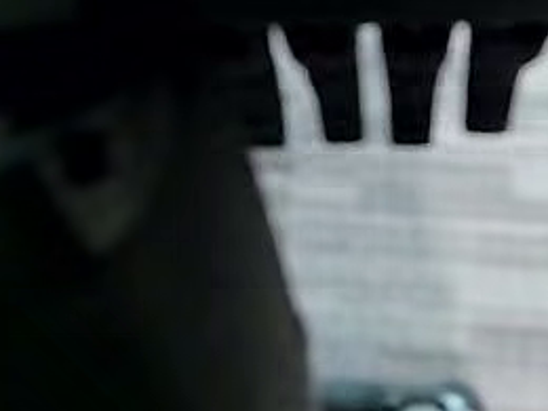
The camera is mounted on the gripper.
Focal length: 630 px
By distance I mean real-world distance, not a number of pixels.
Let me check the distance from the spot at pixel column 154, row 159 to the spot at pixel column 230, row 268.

1.6 cm

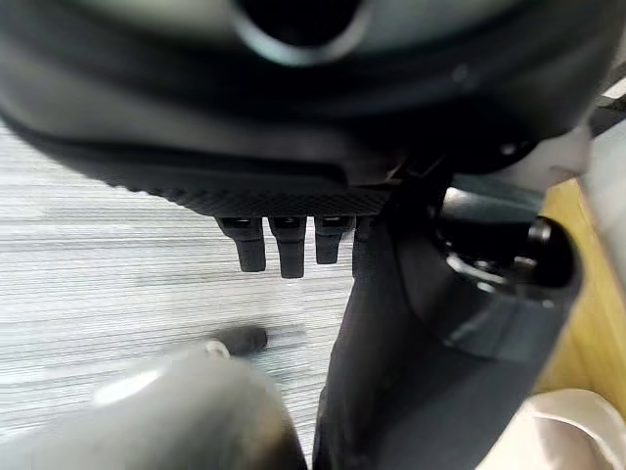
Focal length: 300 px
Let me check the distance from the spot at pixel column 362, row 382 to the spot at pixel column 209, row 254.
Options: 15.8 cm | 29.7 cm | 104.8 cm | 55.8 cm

55.8 cm

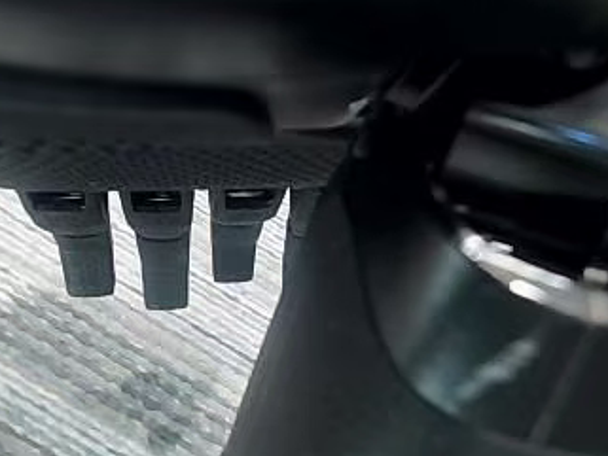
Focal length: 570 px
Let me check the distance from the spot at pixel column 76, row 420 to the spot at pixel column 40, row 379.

1.8 cm

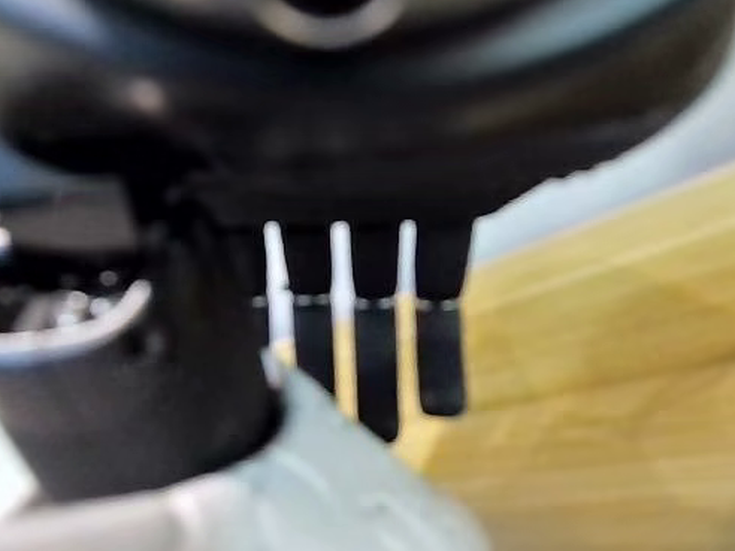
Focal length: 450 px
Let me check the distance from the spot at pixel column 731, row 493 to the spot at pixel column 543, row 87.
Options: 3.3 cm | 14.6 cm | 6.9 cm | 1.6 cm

14.6 cm

